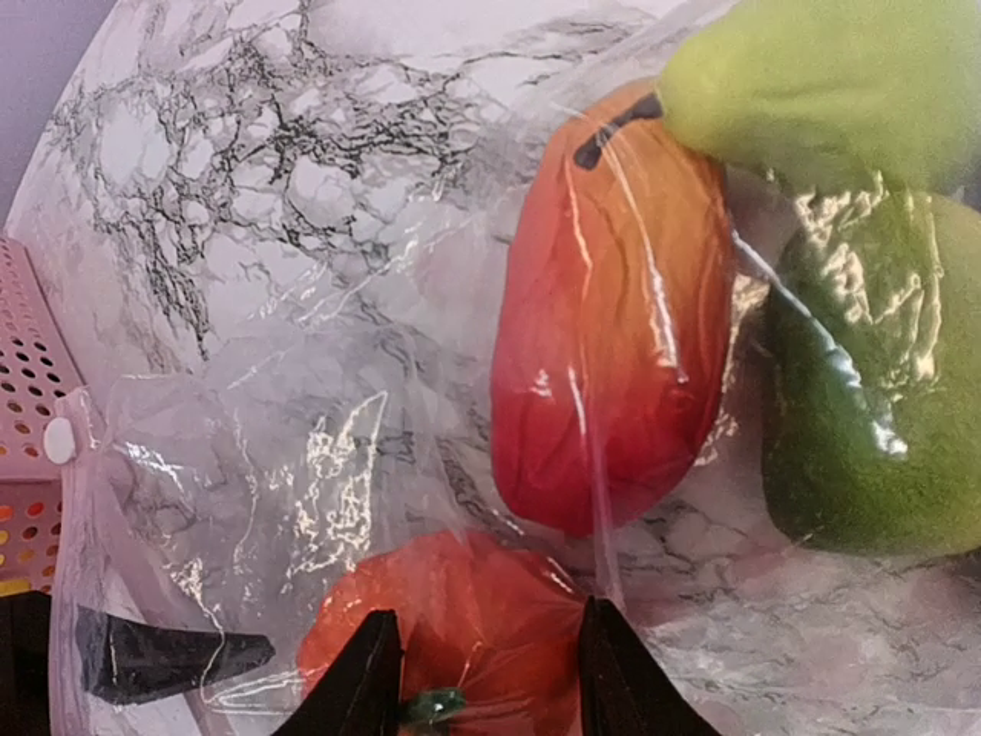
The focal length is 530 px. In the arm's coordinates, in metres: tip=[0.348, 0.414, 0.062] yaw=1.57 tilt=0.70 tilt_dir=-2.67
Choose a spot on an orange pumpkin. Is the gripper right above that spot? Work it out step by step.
Orange pumpkin: pixel (488, 612)
Going straight down, the gripper lands at: (490, 628)
Error right in the picture ~ 0.000 m
Error up in the picture ~ 0.004 m
Picture right, in the arm's axes = (cos(yaw), sin(yaw)) = (cos(1.57), sin(1.57)) = (0.001, 1.000)
Picture up, in the arm's axes = (-sin(yaw), cos(yaw)) = (-1.000, 0.001)
Move = error right * picture right + error up * picture up = 0.000 * (0.001, 1.000) + 0.004 * (-1.000, 0.001) = (-0.004, 0.000) m
Goal = tip + move = (0.348, 0.414) + (-0.004, 0.000) = (0.344, 0.414) m
Length of the move = sqrt((-0.004)**2 + 0.000**2) = 0.004 m
Lined up (within 0.02 m)? 0.004 < 0.02, so yes
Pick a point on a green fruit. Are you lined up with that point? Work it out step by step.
Green fruit: pixel (825, 95)
Going straight down, the gripper lands at: (490, 628)
Error right in the picture ~ 0.069 m
Error up in the picture ~ 0.094 m
Picture right, in the arm's axes = (cos(yaw), sin(yaw)) = (cos(1.57), sin(1.57)) = (0.001, 1.000)
Picture up, in the arm's axes = (-sin(yaw), cos(yaw)) = (-1.000, 0.001)
Move = error right * picture right + error up * picture up = 0.069 * (0.001, 1.000) + 0.094 * (-1.000, 0.001) = (-0.094, 0.069) m
Goal = tip + move = (0.348, 0.414) + (-0.094, 0.069) = (0.254, 0.483) m
Length of the move = sqrt((-0.094)**2 + 0.069**2) = 0.117 m
Lined up (within 0.02 m)? 0.117 >= 0.02, so no
